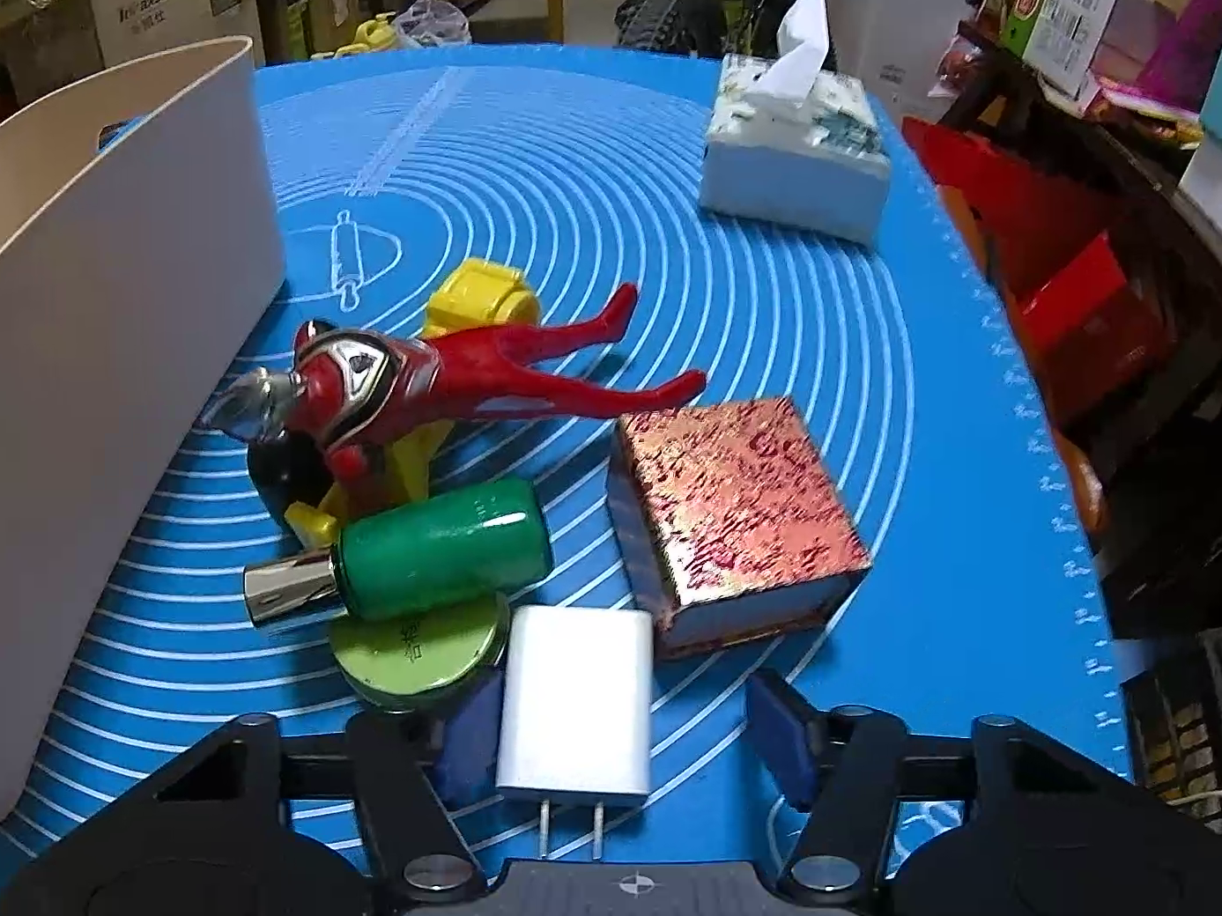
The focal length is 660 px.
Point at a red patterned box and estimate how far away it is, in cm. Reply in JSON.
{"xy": [733, 512], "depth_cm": 16.1}
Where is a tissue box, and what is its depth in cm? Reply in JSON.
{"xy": [795, 146], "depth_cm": 25.9}
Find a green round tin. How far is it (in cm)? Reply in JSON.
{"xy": [416, 648], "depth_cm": 15.3}
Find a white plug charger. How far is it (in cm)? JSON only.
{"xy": [577, 705], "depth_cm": 14.6}
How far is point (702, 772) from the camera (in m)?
0.162
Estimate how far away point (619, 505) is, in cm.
18.5
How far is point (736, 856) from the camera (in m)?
0.150
